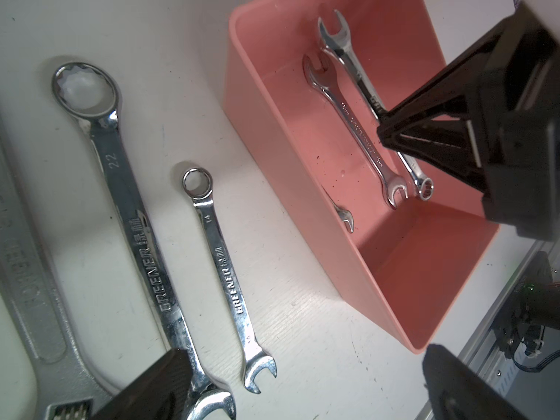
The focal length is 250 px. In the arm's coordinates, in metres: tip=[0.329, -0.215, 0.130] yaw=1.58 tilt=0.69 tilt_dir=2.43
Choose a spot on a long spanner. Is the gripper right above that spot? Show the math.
Long spanner: at (86, 94)
Where the gripper would land: (241, 290)
Error right in the picture ≈ -0.096 m
Error up in the picture ≈ 0.126 m
Picture right, in the arm's axes = (cos(yaw), sin(yaw)) = (cos(1.58), sin(1.58)) = (-0.009, 1.000)
Picture up, in the arm's axes = (-sin(yaw), cos(yaw)) = (-1.000, -0.009)
Move = error right × picture right + error up × picture up = -0.096 × (-0.009, 1.000) + 0.126 × (-1.000, -0.009) = (-0.125, -0.097) m
Target = tip + move = (0.329, -0.215) + (-0.125, -0.097) = (0.204, -0.312) m
Length of the move = √((-0.125)² + (-0.097)²) = 0.158 m
Lined up (within 0.02 m)? 0.158 ≥ 0.02, so no
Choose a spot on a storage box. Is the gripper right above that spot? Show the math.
Storage box: at (400, 267)
Where the gripper would land: (241, 290)
Error right in the picture ≈ 0.159 m
Error up in the picture ≈ 0.007 m
Picture right, in the arm's axes = (cos(yaw), sin(yaw)) = (cos(1.58), sin(1.58)) = (-0.009, 1.000)
Picture up, in the arm's axes = (-sin(yaw), cos(yaw)) = (-1.000, -0.009)
Move = error right × picture right + error up × picture up = 0.159 × (-0.009, 1.000) + 0.007 × (-1.000, -0.009) = (-0.008, 0.159) m
Target = tip + move = (0.329, -0.215) + (-0.008, 0.159) = (0.321, -0.056) m
Length of the move = √((-0.008)² + 0.159²) = 0.159 m
Lined up (within 0.02 m)? 0.159 ≥ 0.02, so no
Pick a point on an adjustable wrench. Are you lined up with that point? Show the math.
Adjustable wrench: at (71, 394)
Where the gripper would land: (241, 290)
Error right in the picture ≈ -0.100 m
Error up in the picture ≈ -0.045 m
Picture right, in the arm's axes = (cos(yaw), sin(yaw)) = (cos(1.58), sin(1.58)) = (-0.009, 1.000)
Picture up, in the arm's axes = (-sin(yaw), cos(yaw)) = (-1.000, -0.009)
Move = error right × picture right + error up × picture up = -0.100 × (-0.009, 1.000) + (-0.045) × (-1.000, -0.009) = (0.046, -0.100) m
Target = tip + move = (0.329, -0.215) + (0.046, -0.100) = (0.375, -0.315) m
Length of the move = √(0.046² + (-0.100)²) = 0.110 m
Lined up (within 0.02 m)? 0.110 ≥ 0.02, so no
